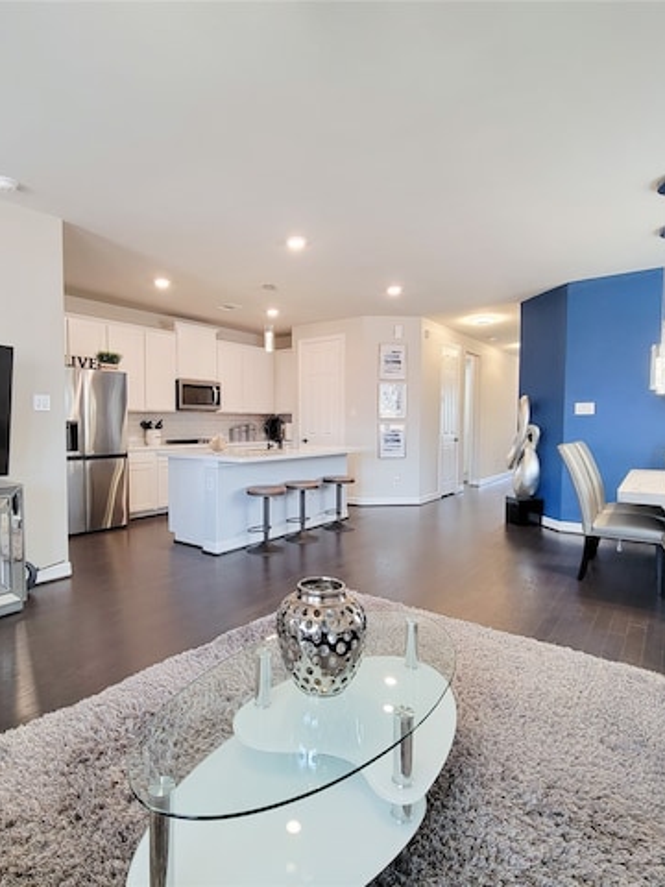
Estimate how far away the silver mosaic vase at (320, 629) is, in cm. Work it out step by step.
Opposite edges: (320, 576), (320, 697)
Actual size ~ 35.3 cm
Apparent size = 697 - 576 = 121 px
Focal length ~ 470 px
Distance = focal length * actual size / apparent size = 470 * 35.3 / 121 = 137.1 cm
